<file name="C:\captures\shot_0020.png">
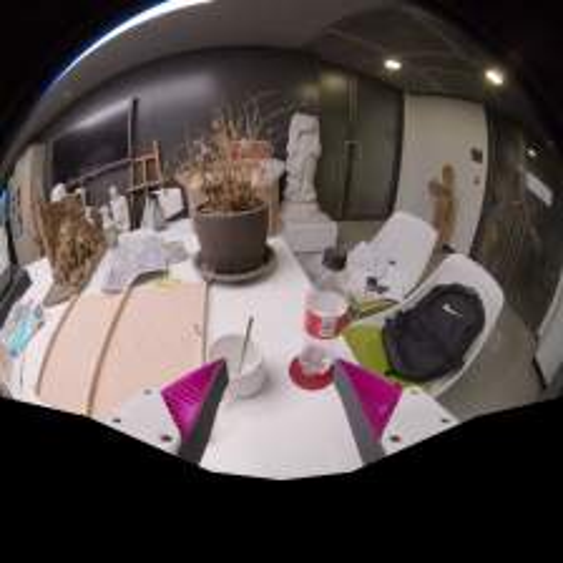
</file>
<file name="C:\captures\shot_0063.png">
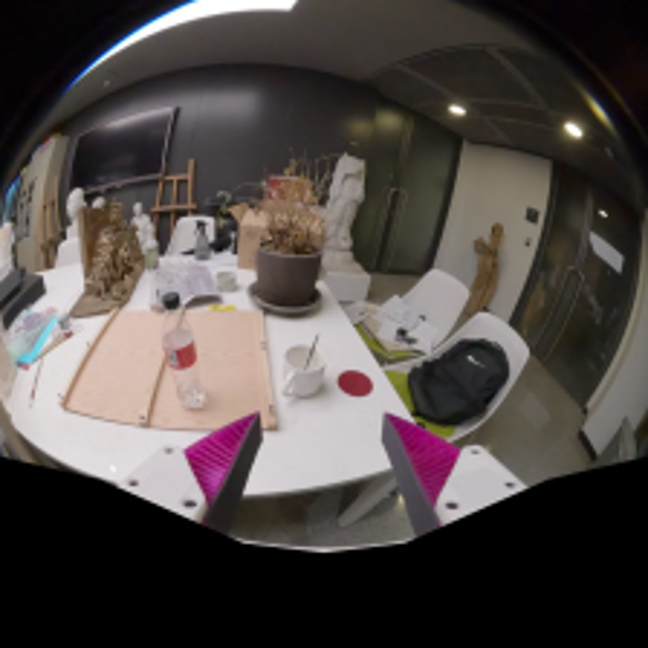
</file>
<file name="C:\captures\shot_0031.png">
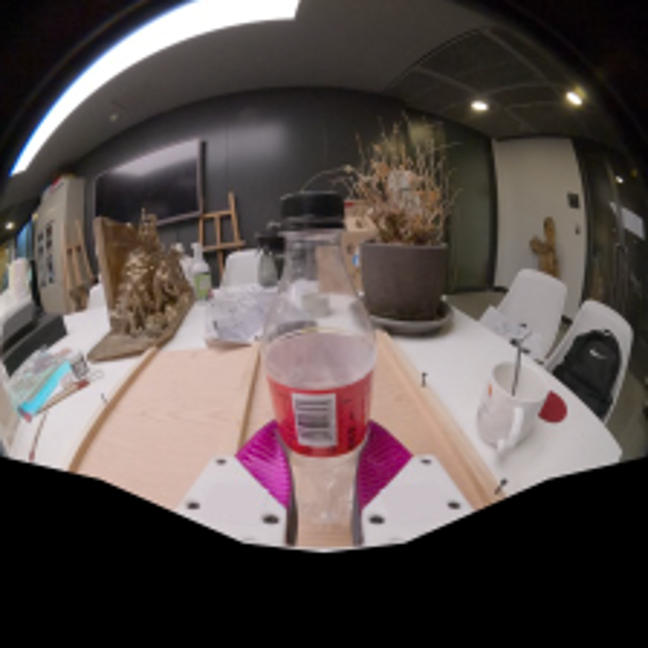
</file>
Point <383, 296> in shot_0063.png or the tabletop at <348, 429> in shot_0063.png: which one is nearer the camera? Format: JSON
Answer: {"value": "tabletop at <348, 429> in shot_0063.png"}
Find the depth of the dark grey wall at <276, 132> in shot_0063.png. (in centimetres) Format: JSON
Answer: {"value_cm": 207.5}
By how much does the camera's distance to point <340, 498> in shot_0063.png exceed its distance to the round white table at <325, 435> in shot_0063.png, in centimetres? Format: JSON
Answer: {"value_cm": 63.2}
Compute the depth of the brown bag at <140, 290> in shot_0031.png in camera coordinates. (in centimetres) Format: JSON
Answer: {"value_cm": 55.5}
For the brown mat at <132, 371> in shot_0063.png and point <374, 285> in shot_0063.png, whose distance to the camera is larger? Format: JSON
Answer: {"value": "point <374, 285> in shot_0063.png"}
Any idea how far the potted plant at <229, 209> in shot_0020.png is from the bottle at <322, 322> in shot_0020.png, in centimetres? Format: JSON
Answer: {"value_cm": 42.0}
